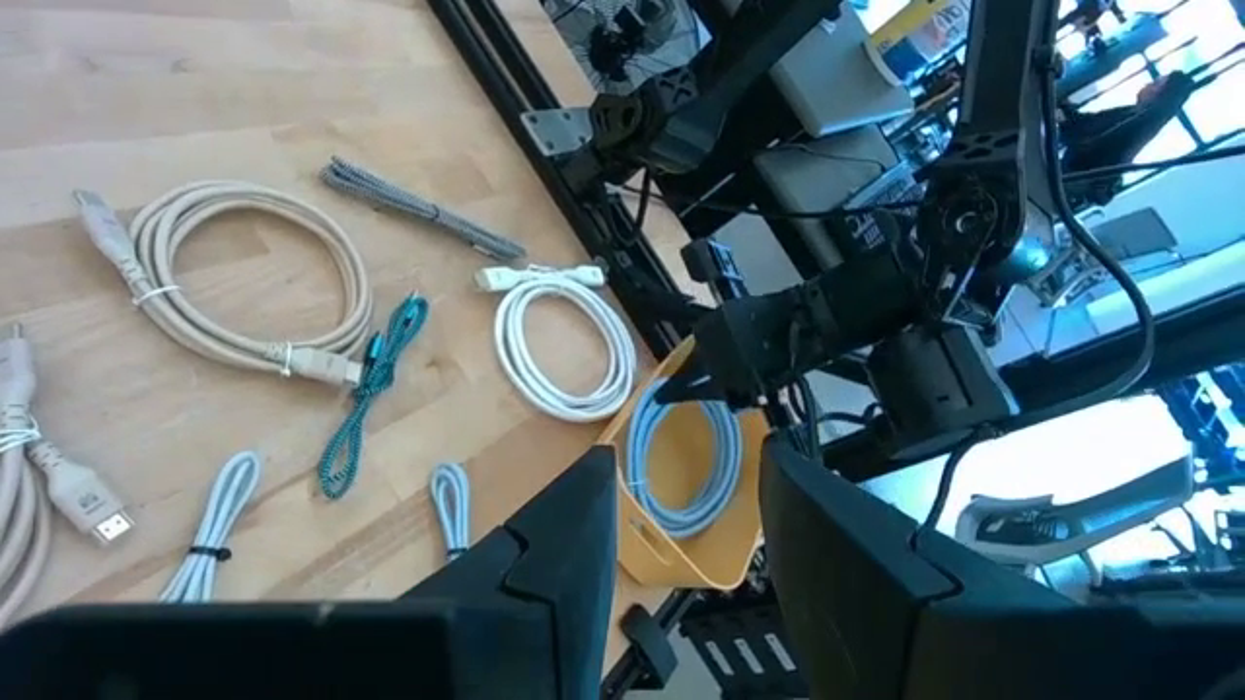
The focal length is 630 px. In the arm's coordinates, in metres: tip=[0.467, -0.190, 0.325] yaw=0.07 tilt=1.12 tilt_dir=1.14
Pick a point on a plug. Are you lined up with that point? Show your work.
Plug: pixel (88, 504)
Going straight down, the gripper lands at: (194, 649)
Error right in the picture ≈ -0.064 m
Error up in the picture ≈ 0.056 m
Picture right, in the arm's axes = (cos(yaw), sin(yaw)) = (cos(0.07), sin(0.07)) = (0.998, 0.070)
Picture up, in the arm's axes = (-sin(yaw), cos(yaw)) = (-0.070, 0.998)
Move = error right × picture right + error up × picture up = -0.064 × (0.998, 0.070) + 0.056 × (-0.070, 0.998) = (-0.068, 0.051) m
Goal = tip + move = (0.467, -0.190) + (-0.068, 0.051) = (0.399, -0.139) m
Length of the move = √((-0.068)² + 0.051²) = 0.085 m
Lined up (within 0.02 m)? 0.085 ≥ 0.02, so no
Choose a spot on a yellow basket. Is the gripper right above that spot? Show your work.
Yellow basket: pixel (714, 557)
Going straight down, the gripper lands at: (194, 649)
Error right in the picture ≈ 0.321 m
Error up in the picture ≈ 0.088 m
Picture right, in the arm's axes = (cos(yaw), sin(yaw)) = (cos(0.07), sin(0.07)) = (0.998, 0.070)
Picture up, in the arm's axes = (-sin(yaw), cos(yaw)) = (-0.070, 0.998)
Move = error right × picture right + error up × picture up = 0.321 × (0.998, 0.070) + 0.088 × (-0.070, 0.998) = (0.314, 0.110) m
Goal = tip + move = (0.467, -0.190) + (0.314, 0.110) = (0.781, -0.080) m
Length of the move = √(0.314² + 0.110²) = 0.333 m
Lined up (within 0.02 m)? 0.333 ≥ 0.02, so no
